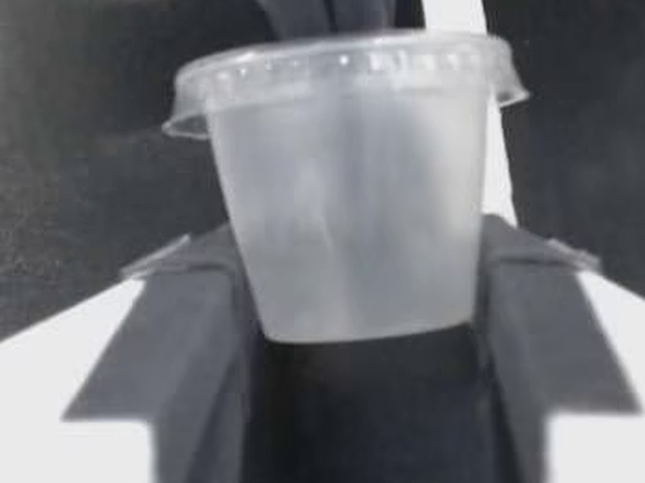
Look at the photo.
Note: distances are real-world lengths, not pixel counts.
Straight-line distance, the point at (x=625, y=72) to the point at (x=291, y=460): 7.4 cm.
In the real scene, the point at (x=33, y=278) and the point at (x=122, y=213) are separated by 1.6 cm, point to point.
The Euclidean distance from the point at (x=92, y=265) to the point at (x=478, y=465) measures 6.5 cm.
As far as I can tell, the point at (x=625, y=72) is 17.2 cm from the camera.
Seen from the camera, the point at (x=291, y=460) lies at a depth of 16.2 cm.
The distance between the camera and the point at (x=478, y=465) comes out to 15.7 cm.
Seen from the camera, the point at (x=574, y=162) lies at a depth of 16.9 cm.
